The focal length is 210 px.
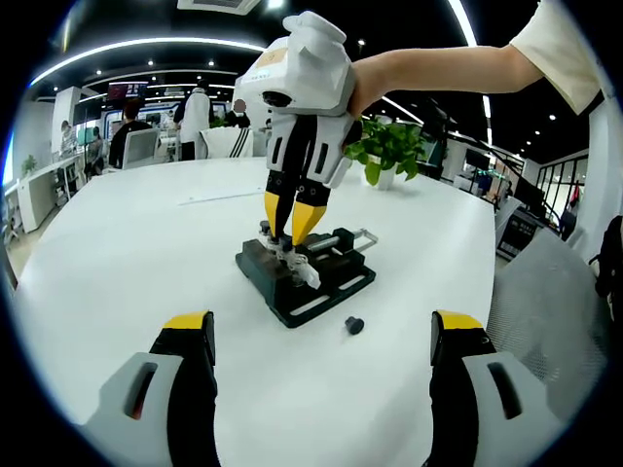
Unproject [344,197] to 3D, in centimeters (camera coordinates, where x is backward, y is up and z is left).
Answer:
(-60.9, 8.7, -7.5)

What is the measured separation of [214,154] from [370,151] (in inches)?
30.20

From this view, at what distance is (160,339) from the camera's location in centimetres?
6.2

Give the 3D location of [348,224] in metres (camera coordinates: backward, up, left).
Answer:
(-0.439, 0.007, -0.062)

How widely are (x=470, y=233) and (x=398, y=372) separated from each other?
1.895ft

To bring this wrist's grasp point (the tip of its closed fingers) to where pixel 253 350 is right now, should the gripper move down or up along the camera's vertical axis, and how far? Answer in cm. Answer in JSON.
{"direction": "down", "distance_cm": 5.0}

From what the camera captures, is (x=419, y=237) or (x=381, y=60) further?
(x=419, y=237)

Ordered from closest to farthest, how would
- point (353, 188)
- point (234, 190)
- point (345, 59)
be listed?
point (345, 59), point (234, 190), point (353, 188)

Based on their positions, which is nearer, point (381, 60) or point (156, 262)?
point (381, 60)

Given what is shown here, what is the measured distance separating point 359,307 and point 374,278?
0.200 ft

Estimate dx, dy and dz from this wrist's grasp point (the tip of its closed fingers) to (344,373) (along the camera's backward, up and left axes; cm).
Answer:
(-3.0, -6.7, -1.8)

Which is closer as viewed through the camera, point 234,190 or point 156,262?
point 156,262

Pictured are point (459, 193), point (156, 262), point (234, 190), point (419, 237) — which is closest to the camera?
point (156, 262)

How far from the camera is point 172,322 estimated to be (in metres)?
0.077

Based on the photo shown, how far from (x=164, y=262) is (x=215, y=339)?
0.149m

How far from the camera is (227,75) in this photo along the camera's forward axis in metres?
3.752

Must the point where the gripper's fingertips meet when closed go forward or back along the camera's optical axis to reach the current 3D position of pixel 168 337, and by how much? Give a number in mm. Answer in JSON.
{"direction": "back", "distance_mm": 50}

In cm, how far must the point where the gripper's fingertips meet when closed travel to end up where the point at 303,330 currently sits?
8.3

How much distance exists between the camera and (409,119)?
4628 millimetres

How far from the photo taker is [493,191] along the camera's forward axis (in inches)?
147.22

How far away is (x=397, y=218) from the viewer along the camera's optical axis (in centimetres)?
52.3

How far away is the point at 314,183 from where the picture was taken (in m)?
0.175

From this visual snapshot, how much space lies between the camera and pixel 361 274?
11.06 inches

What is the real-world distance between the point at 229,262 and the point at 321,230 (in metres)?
0.188

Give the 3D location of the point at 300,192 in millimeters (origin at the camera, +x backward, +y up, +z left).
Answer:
(-184, 32, 16)

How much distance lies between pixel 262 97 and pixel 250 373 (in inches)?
8.43

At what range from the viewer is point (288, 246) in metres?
0.214
